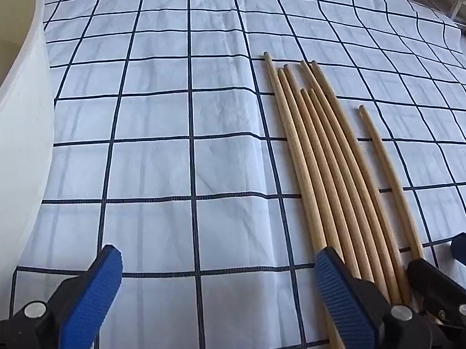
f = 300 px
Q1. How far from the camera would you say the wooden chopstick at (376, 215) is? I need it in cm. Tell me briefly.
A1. Roughly 15.2 cm from the viewpoint.

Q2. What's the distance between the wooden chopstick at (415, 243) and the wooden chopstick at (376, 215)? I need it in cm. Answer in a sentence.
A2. It comes to 3.0 cm.

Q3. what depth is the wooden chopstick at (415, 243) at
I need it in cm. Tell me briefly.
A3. 14.4 cm, roughly.

